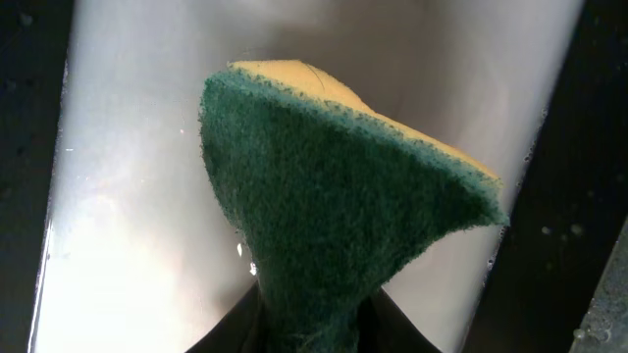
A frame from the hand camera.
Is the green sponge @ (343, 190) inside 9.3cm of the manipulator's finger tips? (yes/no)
Yes.
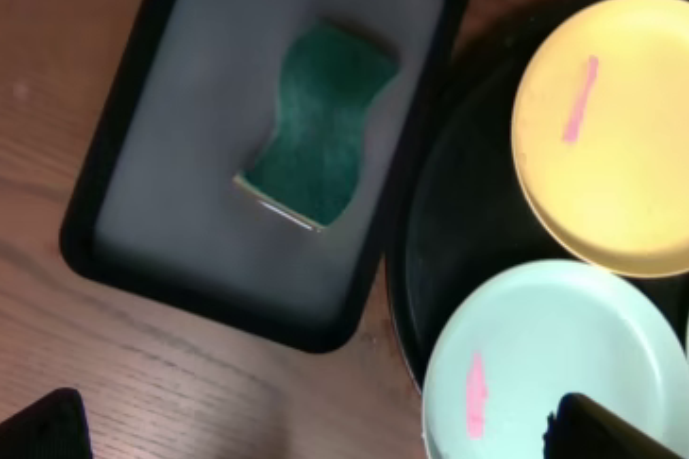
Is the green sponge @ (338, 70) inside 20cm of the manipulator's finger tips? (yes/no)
No.
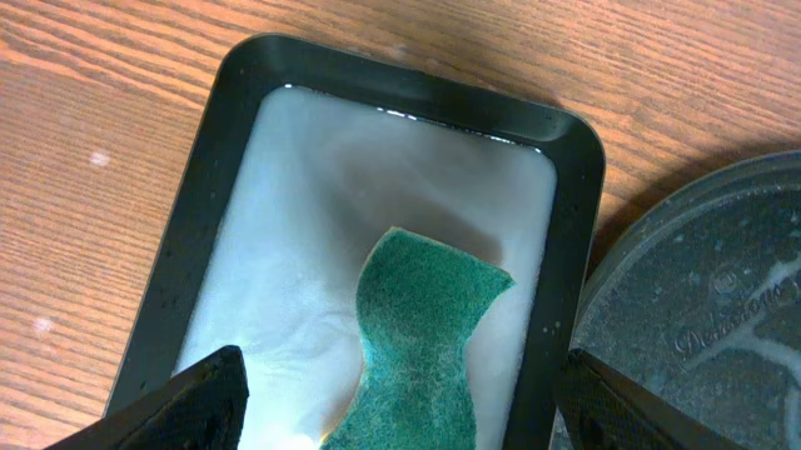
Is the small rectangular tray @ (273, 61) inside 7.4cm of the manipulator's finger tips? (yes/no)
No.
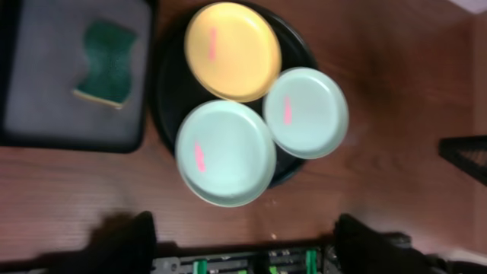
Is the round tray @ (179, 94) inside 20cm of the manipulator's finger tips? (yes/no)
No.
